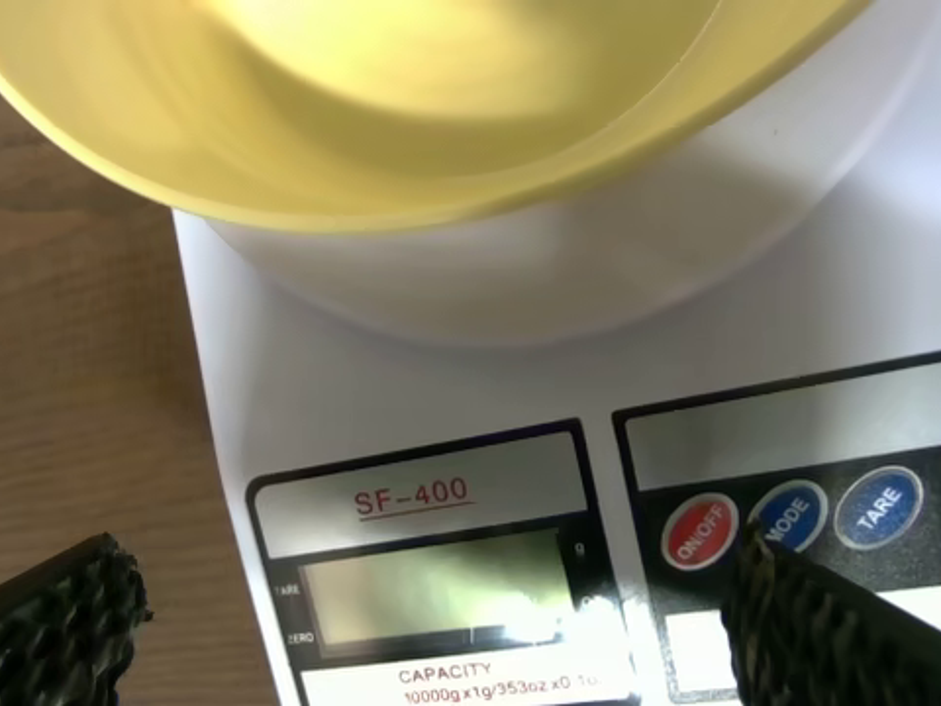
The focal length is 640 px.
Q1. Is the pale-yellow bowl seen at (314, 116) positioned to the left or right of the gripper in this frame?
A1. Left, judging by the image.

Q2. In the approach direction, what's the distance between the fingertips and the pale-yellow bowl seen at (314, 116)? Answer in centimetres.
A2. Approximately 4.1 centimetres.

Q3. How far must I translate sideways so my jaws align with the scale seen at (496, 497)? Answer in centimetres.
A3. Maybe 1.3 centimetres to the right.

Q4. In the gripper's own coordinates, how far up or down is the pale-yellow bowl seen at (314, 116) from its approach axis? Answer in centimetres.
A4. Go 6.1 centimetres up.

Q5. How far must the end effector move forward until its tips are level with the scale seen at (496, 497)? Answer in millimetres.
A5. Close to 24 millimetres.

